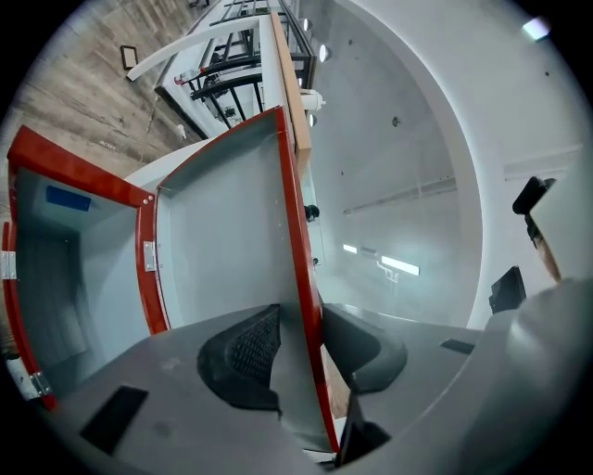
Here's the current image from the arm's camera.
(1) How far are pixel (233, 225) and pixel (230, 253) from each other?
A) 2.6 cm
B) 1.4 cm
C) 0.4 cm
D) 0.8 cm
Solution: A
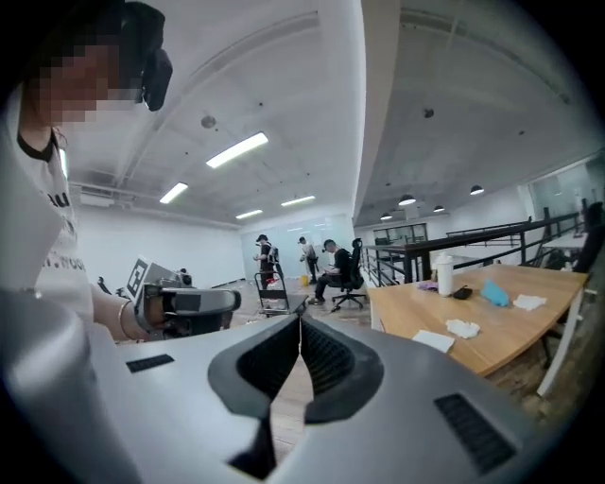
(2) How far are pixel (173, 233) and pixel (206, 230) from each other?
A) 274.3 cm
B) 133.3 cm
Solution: B
